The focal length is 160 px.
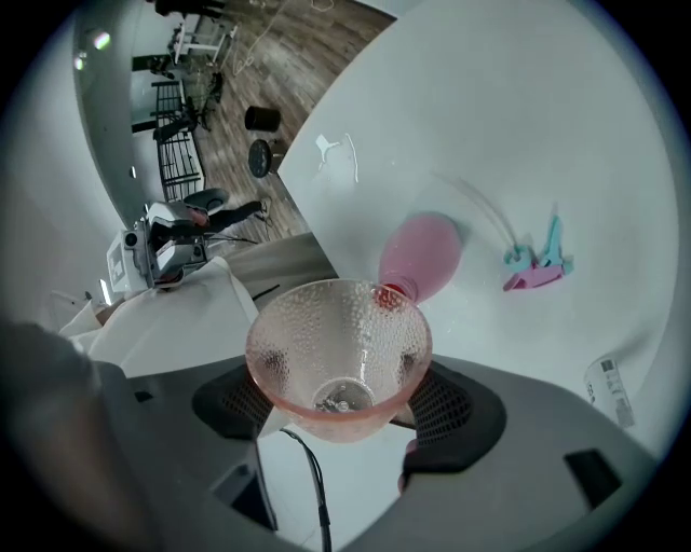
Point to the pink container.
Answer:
(423, 254)

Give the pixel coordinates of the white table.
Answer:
(433, 119)

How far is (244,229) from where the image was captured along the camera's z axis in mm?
2331

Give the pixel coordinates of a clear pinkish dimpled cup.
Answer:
(339, 356)

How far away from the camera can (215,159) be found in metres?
2.148

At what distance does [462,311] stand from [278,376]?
26.8 cm

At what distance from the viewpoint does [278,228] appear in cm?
177.8

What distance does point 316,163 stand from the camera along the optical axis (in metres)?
0.268

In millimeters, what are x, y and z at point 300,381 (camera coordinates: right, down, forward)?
(-28, 74, 100)

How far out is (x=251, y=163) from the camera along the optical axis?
1254 millimetres

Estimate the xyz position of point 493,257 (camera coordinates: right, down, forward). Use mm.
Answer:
(199, -23, 169)

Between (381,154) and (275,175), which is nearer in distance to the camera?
(381,154)

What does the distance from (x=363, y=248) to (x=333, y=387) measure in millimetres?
230

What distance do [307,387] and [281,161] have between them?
68.92 inches

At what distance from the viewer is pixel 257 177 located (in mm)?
1282

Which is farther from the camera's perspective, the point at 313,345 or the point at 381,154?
the point at 381,154

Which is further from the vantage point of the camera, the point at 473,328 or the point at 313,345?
the point at 473,328

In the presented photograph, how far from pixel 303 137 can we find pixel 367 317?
0.344 meters

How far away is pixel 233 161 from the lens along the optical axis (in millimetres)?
1829

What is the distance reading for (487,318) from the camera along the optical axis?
0.199 metres
